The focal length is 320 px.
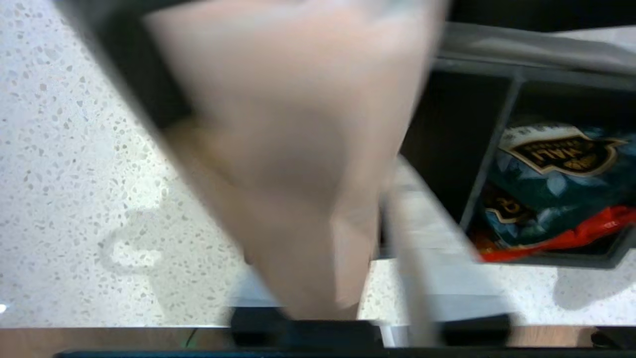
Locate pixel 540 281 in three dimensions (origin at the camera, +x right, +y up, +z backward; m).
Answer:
(0.167, -0.074, -0.240)

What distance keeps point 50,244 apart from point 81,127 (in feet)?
0.277

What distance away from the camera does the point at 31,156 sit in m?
0.204

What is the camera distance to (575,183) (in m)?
0.133

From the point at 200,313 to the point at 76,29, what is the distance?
0.203 m

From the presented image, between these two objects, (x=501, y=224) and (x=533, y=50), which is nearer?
(x=533, y=50)

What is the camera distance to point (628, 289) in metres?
0.241

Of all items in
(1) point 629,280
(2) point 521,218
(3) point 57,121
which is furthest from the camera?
(1) point 629,280

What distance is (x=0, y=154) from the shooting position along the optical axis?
203 mm

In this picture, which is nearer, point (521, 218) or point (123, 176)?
point (521, 218)

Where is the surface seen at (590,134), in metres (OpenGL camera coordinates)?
(0.114, 0.020, -0.133)

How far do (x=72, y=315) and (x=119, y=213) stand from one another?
0.279ft

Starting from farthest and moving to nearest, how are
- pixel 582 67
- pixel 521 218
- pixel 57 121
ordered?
pixel 57 121 → pixel 521 218 → pixel 582 67

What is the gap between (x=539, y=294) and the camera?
24.1 centimetres

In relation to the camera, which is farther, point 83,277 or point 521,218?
point 83,277

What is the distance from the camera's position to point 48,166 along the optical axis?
20.6 cm

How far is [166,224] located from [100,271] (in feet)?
0.192

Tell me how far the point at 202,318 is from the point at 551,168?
236 millimetres

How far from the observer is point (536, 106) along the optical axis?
0.126m

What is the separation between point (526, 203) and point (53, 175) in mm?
271

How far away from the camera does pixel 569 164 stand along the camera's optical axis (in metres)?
0.133

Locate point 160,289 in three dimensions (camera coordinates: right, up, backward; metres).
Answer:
(-0.113, -0.076, -0.230)

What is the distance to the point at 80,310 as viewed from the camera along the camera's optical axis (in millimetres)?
227
